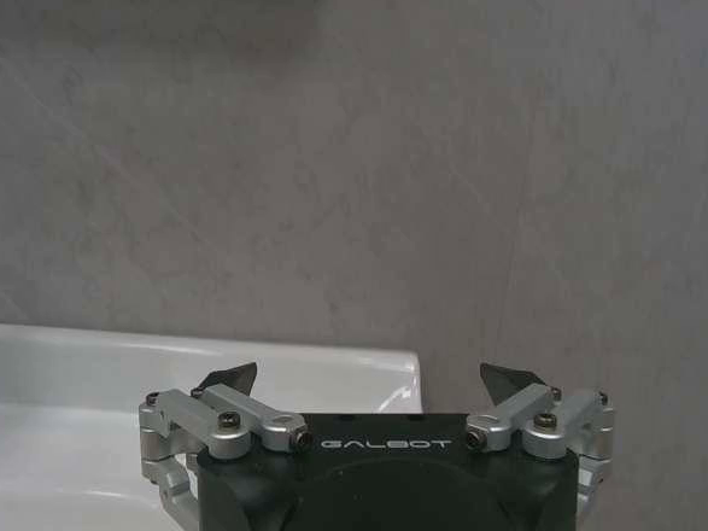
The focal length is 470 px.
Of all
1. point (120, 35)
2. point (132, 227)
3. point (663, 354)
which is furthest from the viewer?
point (663, 354)

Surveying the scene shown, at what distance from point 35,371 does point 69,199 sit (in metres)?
0.157

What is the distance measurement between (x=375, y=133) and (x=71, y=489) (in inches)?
14.19

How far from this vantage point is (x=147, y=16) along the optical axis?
360 millimetres

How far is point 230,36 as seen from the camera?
0.366m

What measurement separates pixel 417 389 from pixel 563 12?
1.077ft

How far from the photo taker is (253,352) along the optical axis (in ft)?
1.379

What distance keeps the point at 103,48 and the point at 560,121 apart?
0.376 meters

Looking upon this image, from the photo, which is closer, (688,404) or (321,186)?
(321,186)

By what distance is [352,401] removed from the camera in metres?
0.407

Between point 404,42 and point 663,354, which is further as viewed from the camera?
point 663,354

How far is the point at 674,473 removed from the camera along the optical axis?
489 millimetres

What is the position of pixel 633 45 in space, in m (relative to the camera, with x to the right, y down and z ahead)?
(0.225, -0.177, 0.376)

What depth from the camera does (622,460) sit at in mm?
485

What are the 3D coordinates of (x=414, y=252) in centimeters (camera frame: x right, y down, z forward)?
(5.3, -1.1, 41.9)

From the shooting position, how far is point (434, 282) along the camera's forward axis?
0.427 metres

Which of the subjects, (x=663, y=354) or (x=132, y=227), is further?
(x=663, y=354)

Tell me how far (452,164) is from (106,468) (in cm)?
37.3

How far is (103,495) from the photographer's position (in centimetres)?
33.8

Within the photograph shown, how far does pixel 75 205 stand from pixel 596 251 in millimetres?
463

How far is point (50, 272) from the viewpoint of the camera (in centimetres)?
41.5

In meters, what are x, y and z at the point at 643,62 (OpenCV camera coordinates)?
(0.235, -0.165, 0.379)

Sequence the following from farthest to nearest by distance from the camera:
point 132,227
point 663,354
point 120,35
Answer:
point 663,354 → point 132,227 → point 120,35
